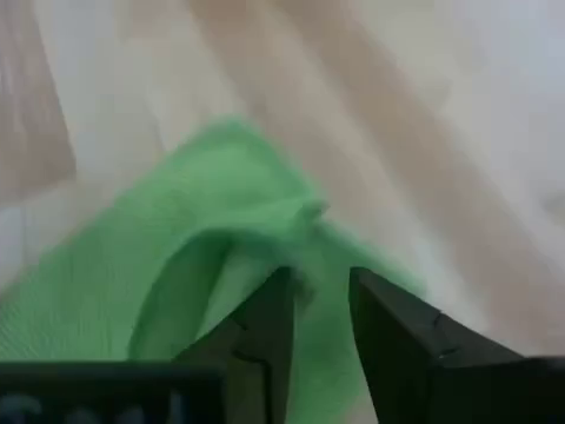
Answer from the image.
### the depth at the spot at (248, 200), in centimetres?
16.7

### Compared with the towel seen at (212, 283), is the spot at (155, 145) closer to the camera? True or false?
False.

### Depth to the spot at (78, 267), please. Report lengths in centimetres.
16.0

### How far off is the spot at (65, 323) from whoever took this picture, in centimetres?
15.1

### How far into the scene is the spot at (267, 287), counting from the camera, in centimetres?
8.7

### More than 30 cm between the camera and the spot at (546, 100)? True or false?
False.

